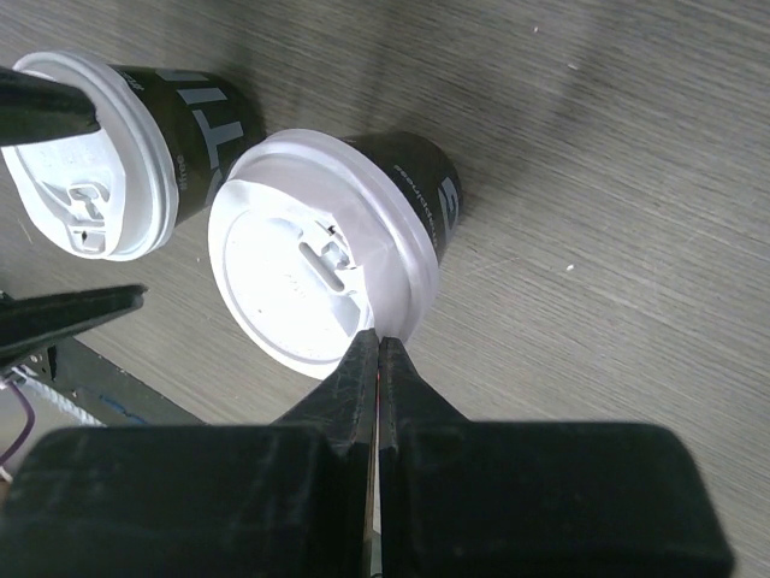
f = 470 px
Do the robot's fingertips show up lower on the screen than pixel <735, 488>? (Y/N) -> N.
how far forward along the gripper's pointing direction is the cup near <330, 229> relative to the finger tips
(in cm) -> 1.4 cm.
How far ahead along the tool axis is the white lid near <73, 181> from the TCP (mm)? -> Looks like 85 mm.
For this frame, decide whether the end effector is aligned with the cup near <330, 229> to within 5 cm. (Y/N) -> Y
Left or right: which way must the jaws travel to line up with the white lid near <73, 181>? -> Should be left.
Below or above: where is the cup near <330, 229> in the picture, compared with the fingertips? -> In the picture, the cup near <330, 229> is above the fingertips.
